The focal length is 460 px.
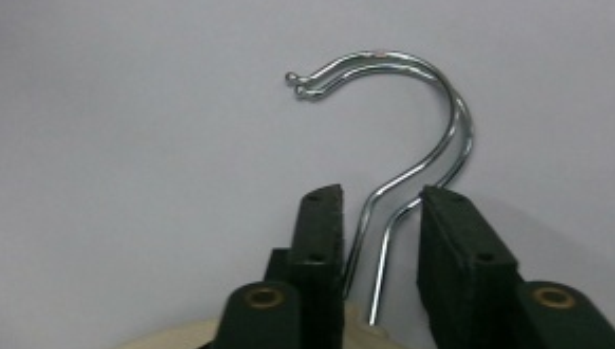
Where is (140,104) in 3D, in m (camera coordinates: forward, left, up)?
(0.151, 0.052, 0.022)

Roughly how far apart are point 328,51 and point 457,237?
0.296 ft

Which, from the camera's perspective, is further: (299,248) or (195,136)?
(195,136)

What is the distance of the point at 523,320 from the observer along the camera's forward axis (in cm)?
6.1

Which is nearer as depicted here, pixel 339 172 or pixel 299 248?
pixel 299 248

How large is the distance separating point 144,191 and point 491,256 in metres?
0.100

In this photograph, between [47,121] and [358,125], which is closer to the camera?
[358,125]

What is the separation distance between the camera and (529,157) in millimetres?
116

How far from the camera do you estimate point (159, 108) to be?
149 millimetres

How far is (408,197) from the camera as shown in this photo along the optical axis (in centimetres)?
11.8

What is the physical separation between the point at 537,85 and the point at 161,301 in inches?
4.62

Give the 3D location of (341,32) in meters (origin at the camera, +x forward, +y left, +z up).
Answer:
(0.150, -0.011, 0.046)

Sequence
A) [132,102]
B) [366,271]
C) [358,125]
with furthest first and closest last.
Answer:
1. [132,102]
2. [358,125]
3. [366,271]

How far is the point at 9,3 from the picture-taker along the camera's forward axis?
0.188m

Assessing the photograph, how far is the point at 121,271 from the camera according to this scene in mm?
124

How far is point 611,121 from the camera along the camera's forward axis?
0.383ft

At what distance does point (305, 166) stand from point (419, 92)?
1.57 inches

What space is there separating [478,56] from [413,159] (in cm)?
4.1

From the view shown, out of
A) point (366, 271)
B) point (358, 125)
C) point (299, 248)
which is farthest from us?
point (358, 125)

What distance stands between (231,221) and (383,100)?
0.055 m

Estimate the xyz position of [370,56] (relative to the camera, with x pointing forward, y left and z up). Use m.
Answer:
(0.143, -0.020, 0.037)

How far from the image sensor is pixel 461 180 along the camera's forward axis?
4.61 inches

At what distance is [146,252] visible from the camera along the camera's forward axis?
0.125 meters
